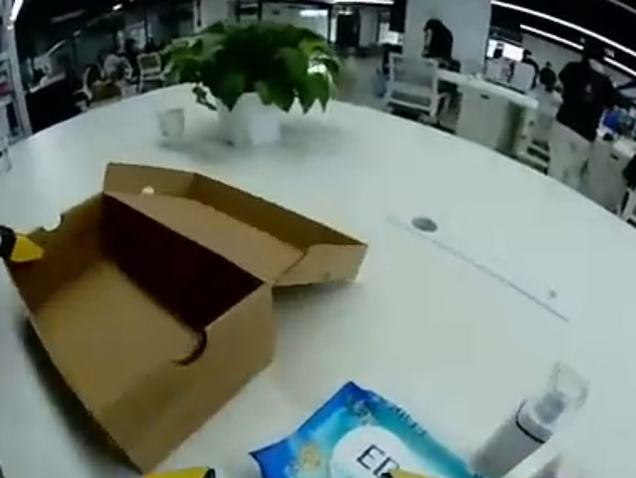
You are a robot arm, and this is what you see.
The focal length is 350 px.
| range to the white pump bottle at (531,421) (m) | 0.17 |
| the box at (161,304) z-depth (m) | 0.34 |
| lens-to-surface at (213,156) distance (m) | 0.72 |
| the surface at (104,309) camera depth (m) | 0.33 |
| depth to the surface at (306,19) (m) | 5.28 |
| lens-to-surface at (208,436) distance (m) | 0.23 |
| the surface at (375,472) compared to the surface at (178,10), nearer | surface at (375,472) |
